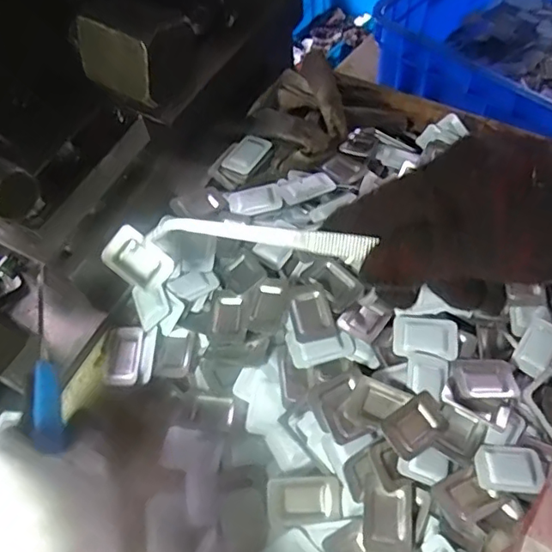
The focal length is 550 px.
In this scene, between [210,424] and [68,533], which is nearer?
[68,533]

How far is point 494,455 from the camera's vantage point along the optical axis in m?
0.314

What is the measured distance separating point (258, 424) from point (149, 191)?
184 millimetres

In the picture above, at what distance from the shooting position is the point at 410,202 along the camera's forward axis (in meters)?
0.284

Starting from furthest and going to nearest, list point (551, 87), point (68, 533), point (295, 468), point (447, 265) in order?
point (551, 87) → point (295, 468) → point (447, 265) → point (68, 533)

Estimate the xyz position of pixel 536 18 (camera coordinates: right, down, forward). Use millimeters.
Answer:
(368, -364, 781)

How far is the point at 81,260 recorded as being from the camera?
0.365 meters

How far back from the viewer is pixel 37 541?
214mm

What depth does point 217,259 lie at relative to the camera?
396 mm

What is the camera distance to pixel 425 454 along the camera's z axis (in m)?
0.311

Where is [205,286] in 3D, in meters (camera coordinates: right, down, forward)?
(-0.049, 0.007, 0.383)

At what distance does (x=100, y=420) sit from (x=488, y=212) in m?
0.267

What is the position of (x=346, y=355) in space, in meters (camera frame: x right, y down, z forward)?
(0.045, 0.051, 0.347)

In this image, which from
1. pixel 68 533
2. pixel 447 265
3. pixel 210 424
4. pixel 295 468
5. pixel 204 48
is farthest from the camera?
pixel 204 48

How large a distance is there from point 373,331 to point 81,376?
19.8cm

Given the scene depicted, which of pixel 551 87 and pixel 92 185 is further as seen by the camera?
pixel 551 87

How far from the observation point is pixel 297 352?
344 mm

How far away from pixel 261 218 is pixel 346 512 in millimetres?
210

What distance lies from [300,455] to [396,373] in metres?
0.077

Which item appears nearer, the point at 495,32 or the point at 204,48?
the point at 204,48

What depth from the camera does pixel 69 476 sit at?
246 millimetres

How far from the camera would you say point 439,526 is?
29.8 centimetres
